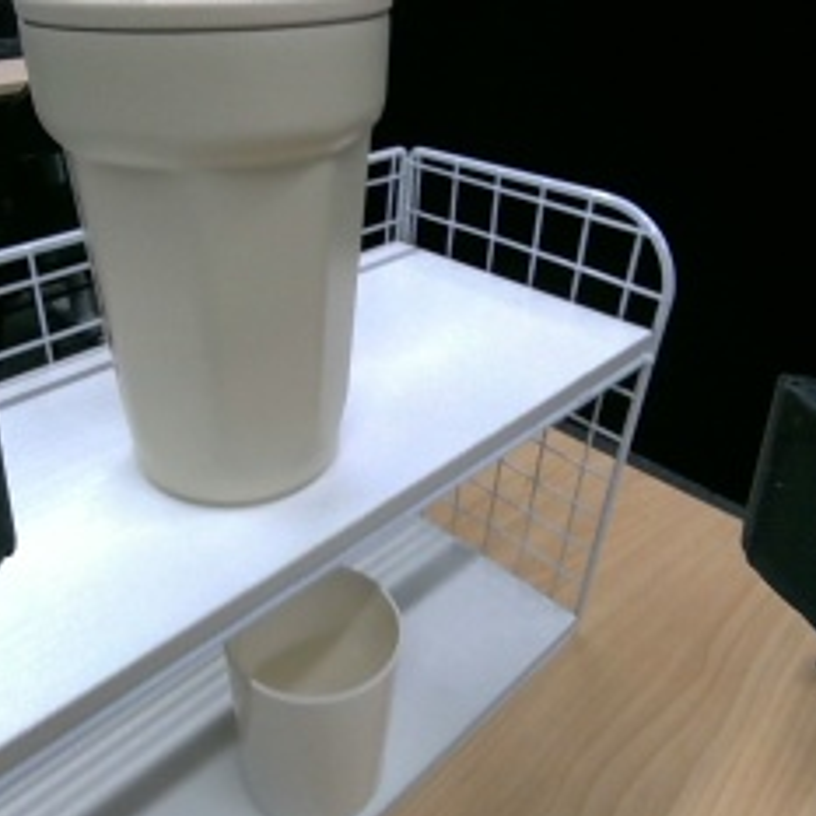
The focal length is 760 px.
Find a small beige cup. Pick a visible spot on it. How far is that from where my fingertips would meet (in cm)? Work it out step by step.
Where the fingertips would meet: at (390, 434), depth ≈ 11.2 cm
Small beige cup: at (313, 656), depth ≈ 35.2 cm
Forward = object depth - fingertip depth = 35.2 - 11.2 = 24.0 cm
Right of the fingertips ≈ -1.4 cm
Down from the fingertips ≈ 10.7 cm
Total distance = √(forward² + right² + down²) = √(24.0² + (-1.4)² + 10.7²) = 26.3 cm
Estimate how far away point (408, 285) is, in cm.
37.3
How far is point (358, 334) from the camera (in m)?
0.330
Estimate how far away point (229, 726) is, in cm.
37.9
